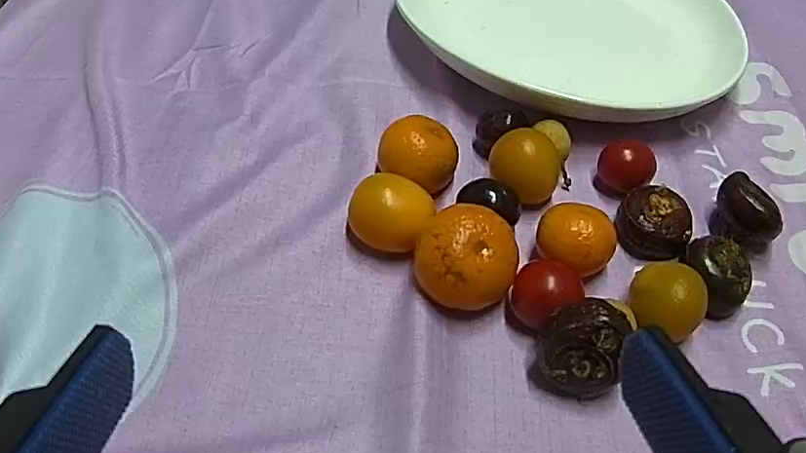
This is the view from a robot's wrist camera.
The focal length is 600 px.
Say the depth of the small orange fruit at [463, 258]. 23.8 centimeters
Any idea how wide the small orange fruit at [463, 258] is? 4.4 centimeters
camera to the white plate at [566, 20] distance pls 41.5 centimeters
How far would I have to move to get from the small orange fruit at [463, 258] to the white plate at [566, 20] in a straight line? 24.9 centimeters
